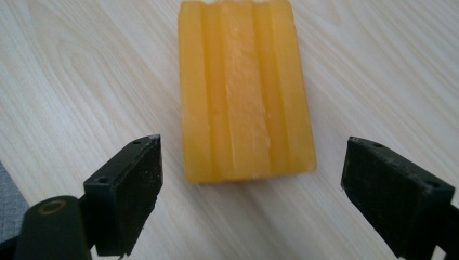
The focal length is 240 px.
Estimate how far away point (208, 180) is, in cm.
12.1
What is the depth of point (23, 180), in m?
0.143
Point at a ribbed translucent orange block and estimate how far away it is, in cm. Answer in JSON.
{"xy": [249, 142], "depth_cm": 12.4}
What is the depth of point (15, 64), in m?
0.156
